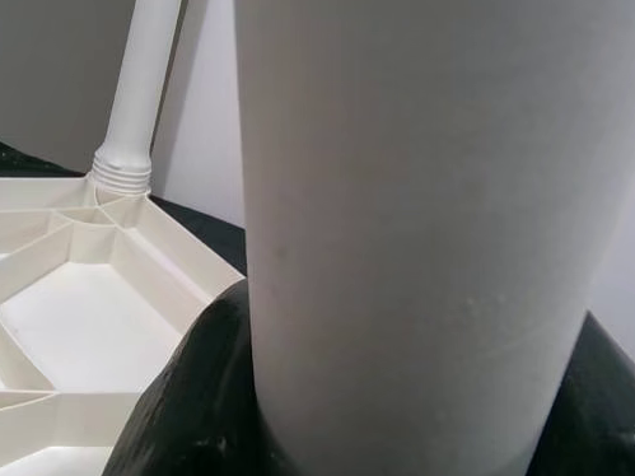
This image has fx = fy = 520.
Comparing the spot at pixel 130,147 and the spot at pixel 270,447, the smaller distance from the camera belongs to the spot at pixel 270,447.
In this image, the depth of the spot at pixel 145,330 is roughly 0.345 metres.
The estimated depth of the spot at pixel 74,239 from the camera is 0.390 metres.
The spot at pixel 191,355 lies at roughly 0.064 metres from the camera.
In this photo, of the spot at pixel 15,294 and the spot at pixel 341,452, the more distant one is the spot at pixel 15,294.
